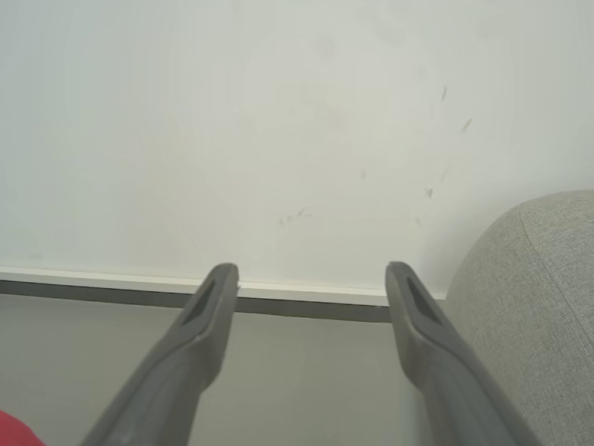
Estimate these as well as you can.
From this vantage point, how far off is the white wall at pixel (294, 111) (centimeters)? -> It's about 49 centimeters away.
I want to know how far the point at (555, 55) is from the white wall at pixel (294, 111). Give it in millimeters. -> approx 299 millimeters
